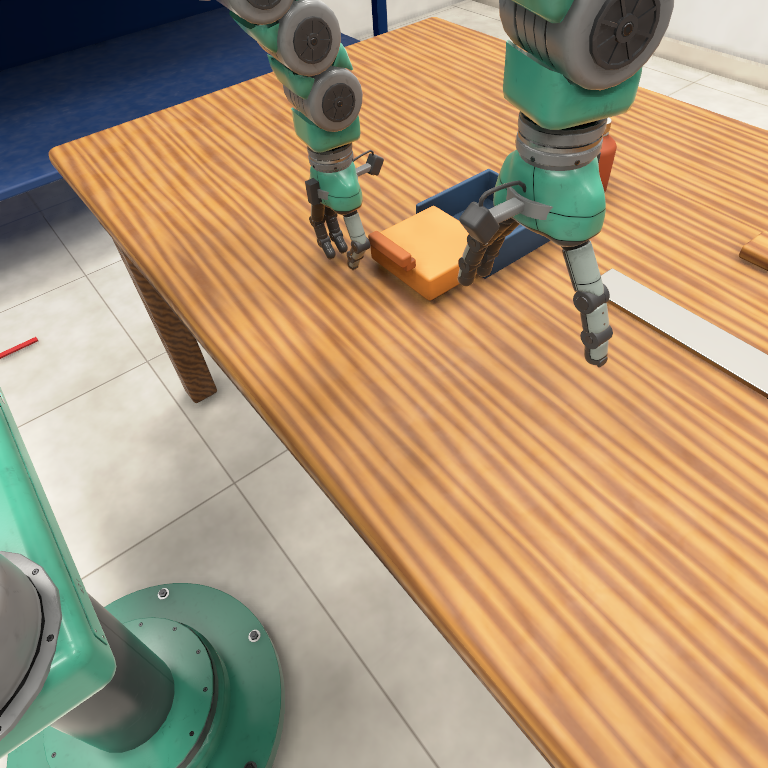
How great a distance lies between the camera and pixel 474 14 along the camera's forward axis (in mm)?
3896

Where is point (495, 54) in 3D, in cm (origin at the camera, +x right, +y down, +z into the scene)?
(27.2, -80.4, 143.8)

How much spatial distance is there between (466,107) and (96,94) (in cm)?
188.4

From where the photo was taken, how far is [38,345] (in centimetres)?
200.2

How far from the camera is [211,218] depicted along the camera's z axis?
103.0 cm

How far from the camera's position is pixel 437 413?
715mm

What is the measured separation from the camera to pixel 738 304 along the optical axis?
0.809 m

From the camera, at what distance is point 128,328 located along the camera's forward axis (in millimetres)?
2032

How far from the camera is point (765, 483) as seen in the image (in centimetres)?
62.6

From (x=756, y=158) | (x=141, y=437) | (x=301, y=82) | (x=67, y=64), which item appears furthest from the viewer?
(x=67, y=64)

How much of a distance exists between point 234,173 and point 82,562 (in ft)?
3.346

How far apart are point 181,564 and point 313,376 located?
0.908 meters

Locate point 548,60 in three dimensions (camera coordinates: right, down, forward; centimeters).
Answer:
(10.0, -19.7, 35.9)

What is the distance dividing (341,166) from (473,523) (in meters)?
0.477

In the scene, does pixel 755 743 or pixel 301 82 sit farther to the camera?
pixel 301 82

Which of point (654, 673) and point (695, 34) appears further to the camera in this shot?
point (695, 34)

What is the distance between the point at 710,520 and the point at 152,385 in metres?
1.639

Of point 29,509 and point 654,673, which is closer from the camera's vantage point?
point 654,673

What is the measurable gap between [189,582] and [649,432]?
3.753 ft

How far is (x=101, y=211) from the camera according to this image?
3.529 feet

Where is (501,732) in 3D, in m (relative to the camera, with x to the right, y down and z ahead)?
(0.233, 0.690, 1.167)

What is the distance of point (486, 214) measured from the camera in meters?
0.413

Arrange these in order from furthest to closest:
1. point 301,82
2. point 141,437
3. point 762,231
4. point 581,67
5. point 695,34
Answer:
1. point 695,34
2. point 141,437
3. point 762,231
4. point 301,82
5. point 581,67
